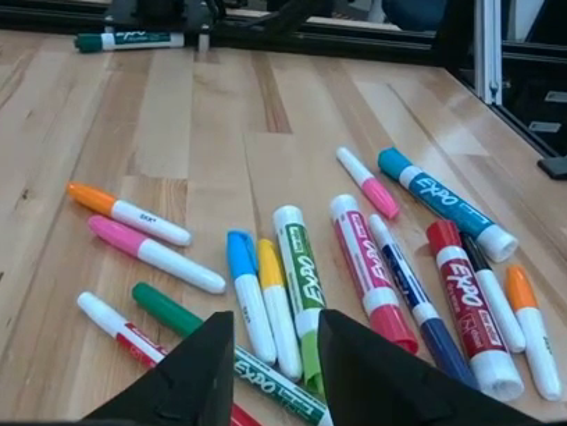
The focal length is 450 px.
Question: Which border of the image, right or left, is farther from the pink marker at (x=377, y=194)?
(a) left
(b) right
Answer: (a) left

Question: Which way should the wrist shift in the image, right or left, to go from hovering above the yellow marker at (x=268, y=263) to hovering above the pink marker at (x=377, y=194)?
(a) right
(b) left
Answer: (a) right

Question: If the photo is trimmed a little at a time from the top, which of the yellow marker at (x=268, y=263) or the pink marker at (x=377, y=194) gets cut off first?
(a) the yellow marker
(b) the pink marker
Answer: (b) the pink marker

